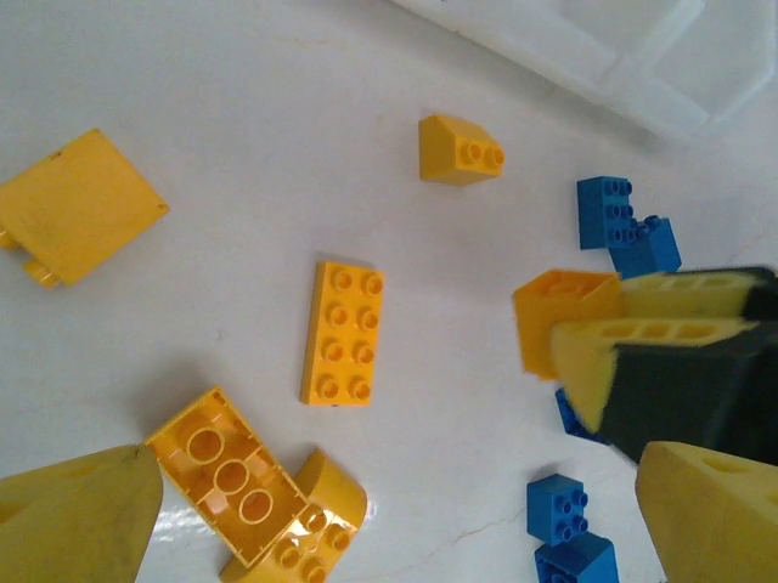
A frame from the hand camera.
1. Suppose something hits the yellow lego at (x=82, y=203) on the side next to the blue lego at (x=557, y=501). Does the yellow lego at (x=82, y=203) move left or right in the image?
a. left b. right
a
2. Once the photo is flipped left to right, which side of the frame holds the blue lego at (x=557, y=501), right or left?
a. left b. right
a
3. If this photo were mirrored side-to-side, on which side of centre would the yellow lego at (x=82, y=203) be: left or right?
a. right b. left
a
4. Would the yellow lego at (x=82, y=203) need a longer hook than the blue lego at (x=557, y=501) to pull it in to the camera?
a. yes b. no
b
5. Suppose a depth sensor read the blue lego at (x=557, y=501) as exactly as far away as the yellow lego at (x=82, y=203), and the reading for the yellow lego at (x=82, y=203) was accurate. Was the reading for the blue lego at (x=557, y=501) too low or too high?
a. too high b. too low
b
